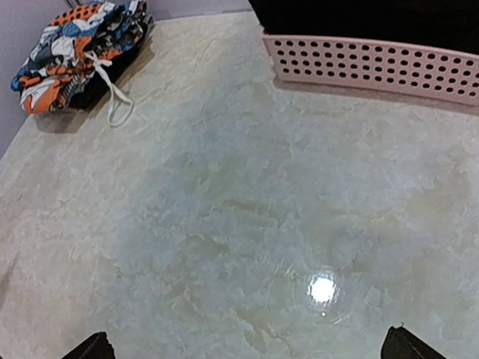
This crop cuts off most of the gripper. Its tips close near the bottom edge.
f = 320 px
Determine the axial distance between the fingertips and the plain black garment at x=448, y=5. 265 millimeters
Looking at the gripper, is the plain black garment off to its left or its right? right
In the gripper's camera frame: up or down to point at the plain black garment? up
